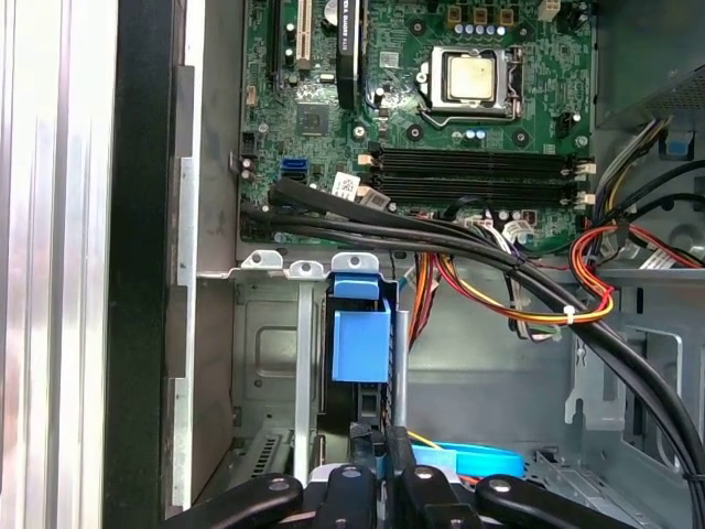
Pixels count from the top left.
Report the depth value at the spot at (x=33, y=77).
(a) 672mm
(b) 1447mm
(c) 312mm
(d) 3114mm
(c) 312mm
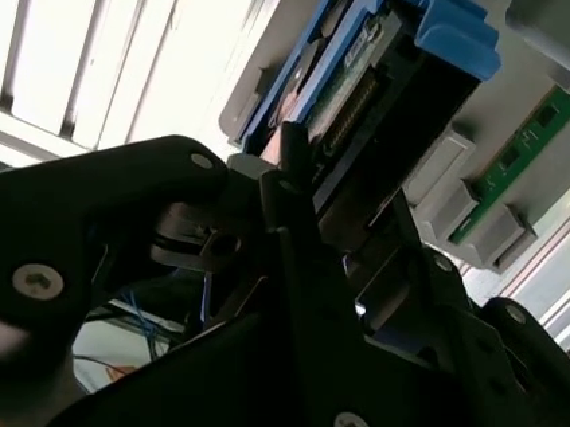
Report the depth value at the spot at (x=534, y=326).
(a) 121mm
(b) 192mm
(a) 121mm
